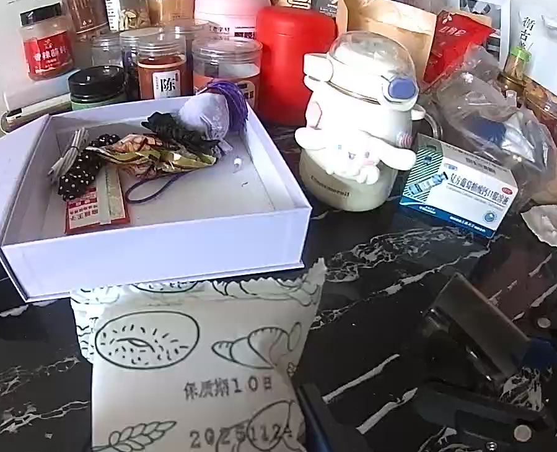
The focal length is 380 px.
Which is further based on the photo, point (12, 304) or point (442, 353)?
point (12, 304)

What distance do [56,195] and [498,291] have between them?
17.92 inches

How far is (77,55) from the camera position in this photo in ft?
1.55

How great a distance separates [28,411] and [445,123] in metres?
0.52

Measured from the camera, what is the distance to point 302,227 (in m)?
0.28

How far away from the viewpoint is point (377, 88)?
28.9cm

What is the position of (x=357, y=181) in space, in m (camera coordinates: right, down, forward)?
(0.069, -0.039, 0.327)

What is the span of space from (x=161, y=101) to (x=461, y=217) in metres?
0.36

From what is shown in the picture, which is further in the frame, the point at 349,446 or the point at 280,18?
the point at 280,18

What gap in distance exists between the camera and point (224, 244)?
0.27 meters

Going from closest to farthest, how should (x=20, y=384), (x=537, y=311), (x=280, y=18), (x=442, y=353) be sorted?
(x=442, y=353) < (x=20, y=384) < (x=537, y=311) < (x=280, y=18)

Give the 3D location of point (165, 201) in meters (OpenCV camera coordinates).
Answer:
(-0.107, -0.025, 0.353)

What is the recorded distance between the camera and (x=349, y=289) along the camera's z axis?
0.30m

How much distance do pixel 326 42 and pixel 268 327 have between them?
0.44m

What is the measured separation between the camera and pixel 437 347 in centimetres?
13.3

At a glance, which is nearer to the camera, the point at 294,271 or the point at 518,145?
the point at 294,271

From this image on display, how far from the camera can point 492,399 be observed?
117 millimetres

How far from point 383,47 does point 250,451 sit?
1.030 feet

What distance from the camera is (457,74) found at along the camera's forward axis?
0.45 metres

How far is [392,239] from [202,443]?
31.8 centimetres

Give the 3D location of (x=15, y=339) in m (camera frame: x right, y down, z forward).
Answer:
(-0.191, 0.079, 0.221)

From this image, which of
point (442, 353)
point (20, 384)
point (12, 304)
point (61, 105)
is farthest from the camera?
point (61, 105)

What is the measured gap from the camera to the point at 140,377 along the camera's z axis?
0.08 m
